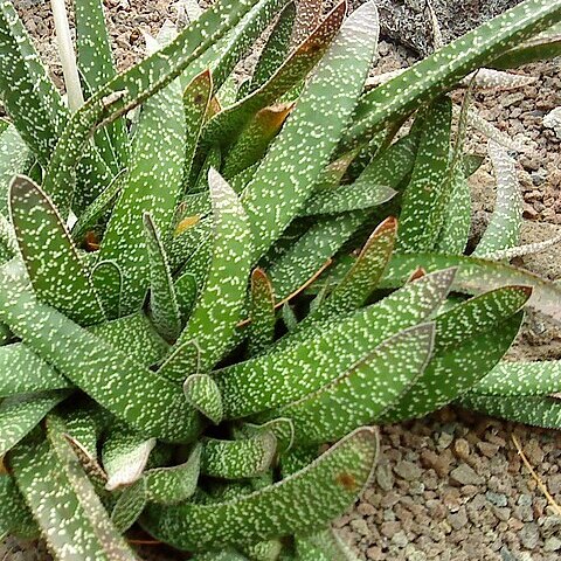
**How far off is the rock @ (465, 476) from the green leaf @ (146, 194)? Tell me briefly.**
About 219 mm.

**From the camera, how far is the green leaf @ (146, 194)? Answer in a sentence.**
Its depth is about 702 mm.

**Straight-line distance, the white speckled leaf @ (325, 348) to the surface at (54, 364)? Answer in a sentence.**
That's roughly 125 mm.

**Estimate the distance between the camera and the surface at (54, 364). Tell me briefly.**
Maybe 663 mm.

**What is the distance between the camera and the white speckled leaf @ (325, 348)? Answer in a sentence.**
It's about 668 mm away.

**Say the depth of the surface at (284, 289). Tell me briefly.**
730 mm.

